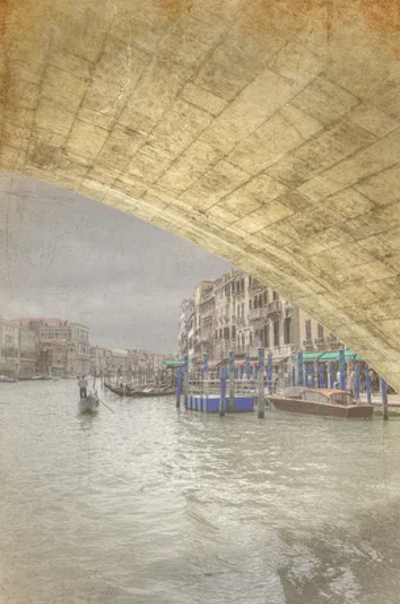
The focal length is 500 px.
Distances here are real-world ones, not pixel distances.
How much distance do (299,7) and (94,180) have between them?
3560mm

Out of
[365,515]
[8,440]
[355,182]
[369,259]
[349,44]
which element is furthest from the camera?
[8,440]

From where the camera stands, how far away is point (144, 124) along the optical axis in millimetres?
4562

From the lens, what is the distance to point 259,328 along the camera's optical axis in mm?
50075

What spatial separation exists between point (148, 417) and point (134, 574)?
81.4ft

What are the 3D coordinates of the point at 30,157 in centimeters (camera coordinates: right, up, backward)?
(-185, 158, -560)

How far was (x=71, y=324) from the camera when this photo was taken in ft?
247

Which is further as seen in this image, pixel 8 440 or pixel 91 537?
pixel 8 440

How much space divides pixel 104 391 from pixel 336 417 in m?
51.3

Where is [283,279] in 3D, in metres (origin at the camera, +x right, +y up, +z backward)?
(1.28, 0.34, -7.70)

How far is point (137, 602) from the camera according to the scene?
542cm

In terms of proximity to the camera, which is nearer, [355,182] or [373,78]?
[373,78]

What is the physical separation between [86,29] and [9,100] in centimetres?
127

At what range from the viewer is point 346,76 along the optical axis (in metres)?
3.46

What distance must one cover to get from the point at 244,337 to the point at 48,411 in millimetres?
24101

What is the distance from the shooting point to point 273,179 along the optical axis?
4.98 meters

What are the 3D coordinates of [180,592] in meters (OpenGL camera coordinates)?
(-0.22, -3.32, -5.66)

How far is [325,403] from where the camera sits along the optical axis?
26104mm

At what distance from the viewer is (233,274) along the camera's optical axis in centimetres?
5799

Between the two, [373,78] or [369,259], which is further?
[369,259]

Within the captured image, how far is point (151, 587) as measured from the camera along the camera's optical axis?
585 cm

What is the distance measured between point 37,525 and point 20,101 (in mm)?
7138

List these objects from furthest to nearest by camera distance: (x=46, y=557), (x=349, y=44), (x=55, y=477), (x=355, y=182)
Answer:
1. (x=55, y=477)
2. (x=46, y=557)
3. (x=355, y=182)
4. (x=349, y=44)
